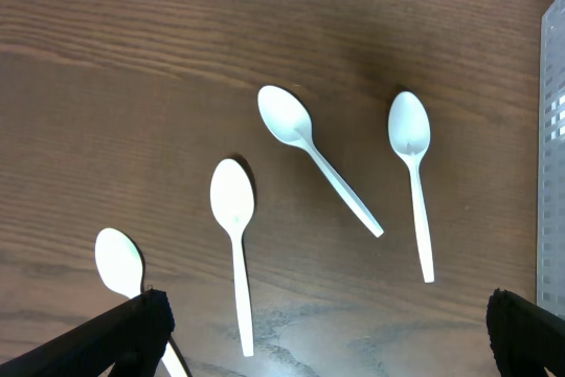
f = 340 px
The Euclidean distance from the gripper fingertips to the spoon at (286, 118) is 23.8 centimetres.
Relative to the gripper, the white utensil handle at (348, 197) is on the right.
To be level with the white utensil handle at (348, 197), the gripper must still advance 20.1 centimetres.
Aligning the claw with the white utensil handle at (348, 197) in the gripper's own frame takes 2.2 centimetres to the right and 6.9 centimetres down.
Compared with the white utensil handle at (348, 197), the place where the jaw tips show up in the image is lower.
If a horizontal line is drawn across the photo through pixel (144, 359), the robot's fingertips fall above it.
